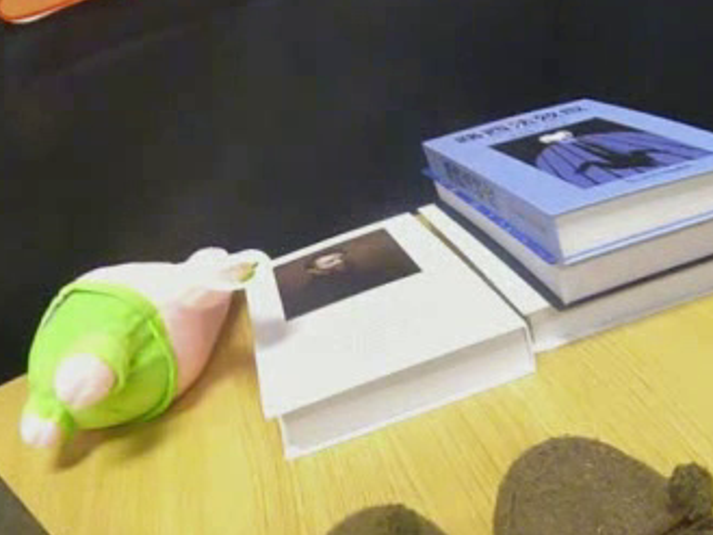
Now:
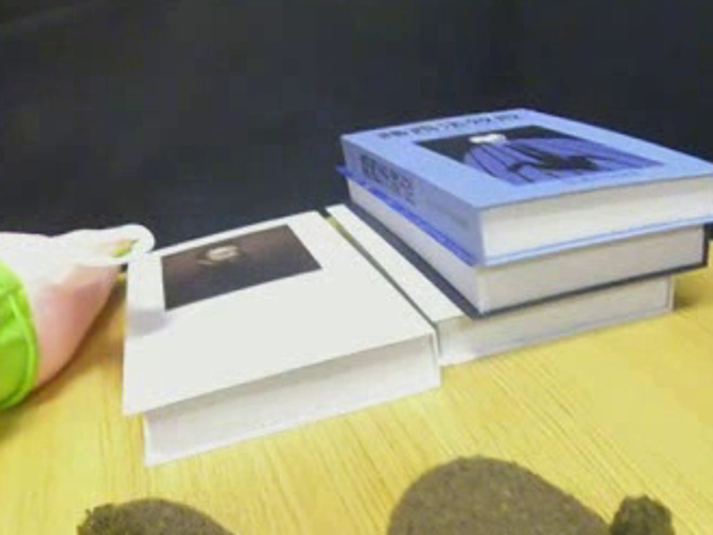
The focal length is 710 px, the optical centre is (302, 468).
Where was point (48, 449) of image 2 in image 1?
[198, 452]
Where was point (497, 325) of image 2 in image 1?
[583, 312]
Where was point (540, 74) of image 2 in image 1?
[594, 59]
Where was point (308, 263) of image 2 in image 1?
[408, 266]
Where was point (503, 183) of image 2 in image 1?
[572, 186]
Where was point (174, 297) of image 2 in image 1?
[292, 307]
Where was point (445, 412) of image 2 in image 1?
[542, 395]
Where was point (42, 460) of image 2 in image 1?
[193, 462]
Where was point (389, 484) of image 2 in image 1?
[497, 463]
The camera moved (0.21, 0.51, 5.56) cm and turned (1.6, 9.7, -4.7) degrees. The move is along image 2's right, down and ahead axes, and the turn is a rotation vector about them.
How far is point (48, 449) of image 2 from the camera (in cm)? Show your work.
Match in image 1: (198, 452)
Lens distortion: too large to triangulate
Depth ≈ 40.4 cm
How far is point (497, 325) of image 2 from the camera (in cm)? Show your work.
Match in image 1: (583, 312)
Lens distortion: too large to triangulate
Depth ≈ 37.0 cm
